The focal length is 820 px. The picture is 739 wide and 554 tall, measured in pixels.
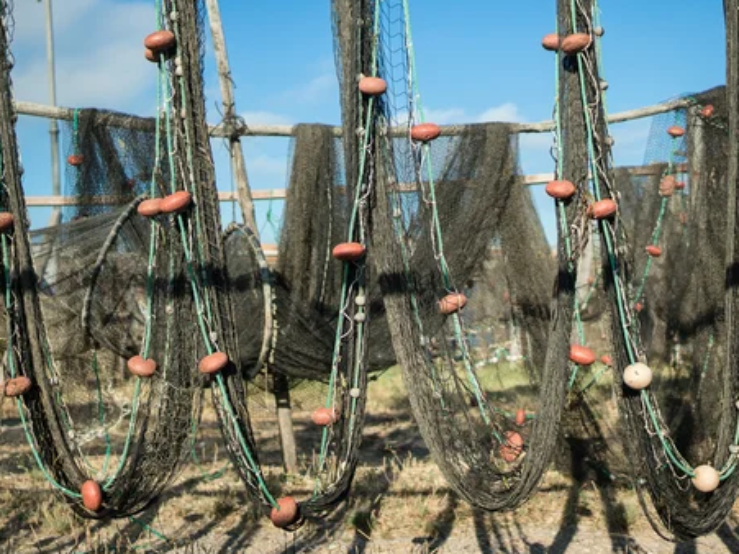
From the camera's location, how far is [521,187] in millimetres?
5507

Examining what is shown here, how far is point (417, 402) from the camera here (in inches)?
120

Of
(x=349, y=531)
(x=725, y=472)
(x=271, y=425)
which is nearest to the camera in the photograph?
(x=725, y=472)

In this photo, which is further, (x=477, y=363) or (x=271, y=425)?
(x=271, y=425)

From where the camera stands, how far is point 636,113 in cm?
562

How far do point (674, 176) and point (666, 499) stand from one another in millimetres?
3268

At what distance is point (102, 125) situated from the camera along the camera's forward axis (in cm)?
543

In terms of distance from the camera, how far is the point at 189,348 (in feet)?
10.4

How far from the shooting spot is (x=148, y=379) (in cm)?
336

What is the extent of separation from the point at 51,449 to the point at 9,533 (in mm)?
1882

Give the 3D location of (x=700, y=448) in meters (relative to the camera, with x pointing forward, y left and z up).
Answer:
(4.45, -1.82, -0.94)

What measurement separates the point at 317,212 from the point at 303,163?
0.33 meters

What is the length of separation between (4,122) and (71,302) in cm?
194

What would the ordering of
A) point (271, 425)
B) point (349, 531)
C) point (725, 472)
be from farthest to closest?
point (271, 425) → point (349, 531) → point (725, 472)

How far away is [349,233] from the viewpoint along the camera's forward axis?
3.06 m

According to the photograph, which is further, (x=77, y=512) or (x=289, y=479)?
(x=289, y=479)

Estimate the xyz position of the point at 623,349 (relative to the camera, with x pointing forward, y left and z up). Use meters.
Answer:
(2.99, -0.94, -0.27)

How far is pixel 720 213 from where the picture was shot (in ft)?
15.5

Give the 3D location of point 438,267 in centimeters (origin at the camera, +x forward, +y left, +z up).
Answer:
(362, -31, 4)

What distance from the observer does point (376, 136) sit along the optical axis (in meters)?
3.04

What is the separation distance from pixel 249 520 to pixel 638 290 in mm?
2835

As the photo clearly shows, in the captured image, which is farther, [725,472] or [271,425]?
[271,425]

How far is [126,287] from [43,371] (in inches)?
67.0
